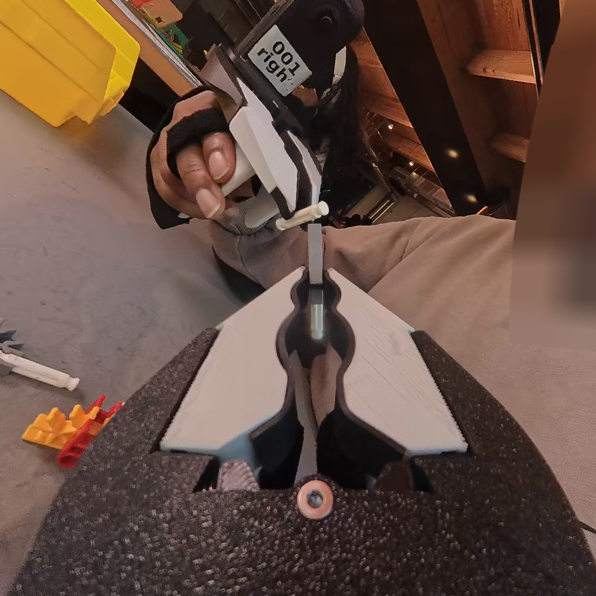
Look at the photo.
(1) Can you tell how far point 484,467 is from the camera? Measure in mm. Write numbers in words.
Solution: Fifty-seven millimetres.
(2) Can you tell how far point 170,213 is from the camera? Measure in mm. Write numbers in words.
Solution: Two hundred sixty-three millimetres.
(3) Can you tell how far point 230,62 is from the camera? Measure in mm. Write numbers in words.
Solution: Two hundred three millimetres.
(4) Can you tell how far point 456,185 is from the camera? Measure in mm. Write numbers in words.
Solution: Four thousand seven hundred eighty-five millimetres.
